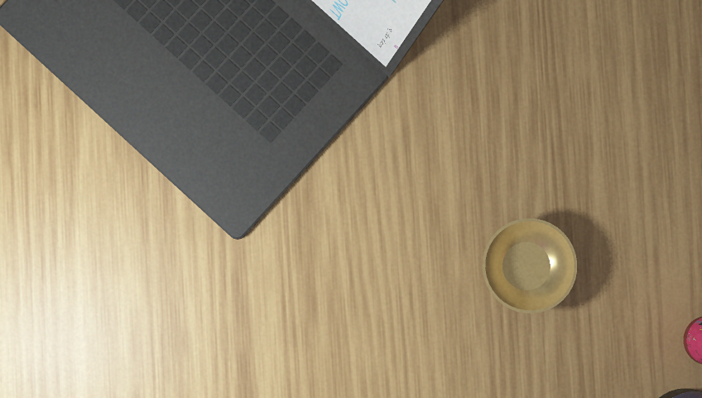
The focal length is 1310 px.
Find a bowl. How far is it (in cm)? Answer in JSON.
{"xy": [529, 265], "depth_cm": 136.4}
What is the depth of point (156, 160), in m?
1.366
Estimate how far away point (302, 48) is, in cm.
137.2
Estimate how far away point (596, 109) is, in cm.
137.8
